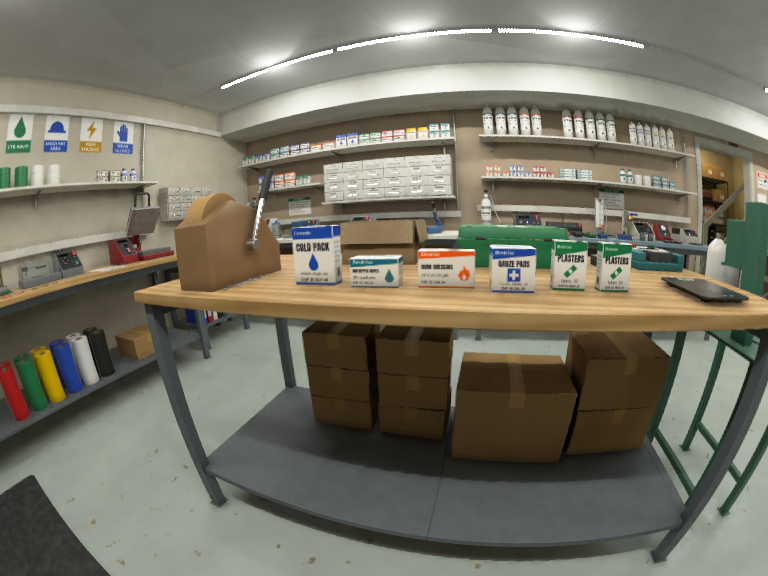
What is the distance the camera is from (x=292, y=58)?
2.078m

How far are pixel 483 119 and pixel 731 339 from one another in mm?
2727

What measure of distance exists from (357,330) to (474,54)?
2.431 meters

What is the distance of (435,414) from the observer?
1118 mm

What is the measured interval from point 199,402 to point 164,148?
2398 mm

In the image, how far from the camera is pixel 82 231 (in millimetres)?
1708

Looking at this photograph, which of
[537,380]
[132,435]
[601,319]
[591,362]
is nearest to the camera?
[601,319]

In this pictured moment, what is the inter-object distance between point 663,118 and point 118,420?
17.036ft

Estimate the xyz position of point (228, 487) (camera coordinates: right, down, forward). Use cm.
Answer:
(-67.2, 86.3, 109.0)

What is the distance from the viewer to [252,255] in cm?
87.7

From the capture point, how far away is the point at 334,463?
1029 millimetres

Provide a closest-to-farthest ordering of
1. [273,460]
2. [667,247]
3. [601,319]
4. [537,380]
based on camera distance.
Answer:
[601,319] → [537,380] → [273,460] → [667,247]

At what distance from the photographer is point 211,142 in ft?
9.907

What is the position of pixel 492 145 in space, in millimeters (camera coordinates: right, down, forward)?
(1077, -1414, 2852)

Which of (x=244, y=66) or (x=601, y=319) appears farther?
(x=244, y=66)

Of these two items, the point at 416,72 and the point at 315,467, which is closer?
the point at 315,467

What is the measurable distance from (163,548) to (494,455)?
1284 millimetres

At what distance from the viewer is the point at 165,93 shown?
7.011 feet

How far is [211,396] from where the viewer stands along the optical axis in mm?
1828

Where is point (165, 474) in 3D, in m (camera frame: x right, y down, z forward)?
(-1.028, 0.878, 1.086)

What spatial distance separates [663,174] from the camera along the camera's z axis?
2.338 meters

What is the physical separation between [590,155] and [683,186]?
1229mm

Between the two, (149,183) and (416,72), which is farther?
(416,72)
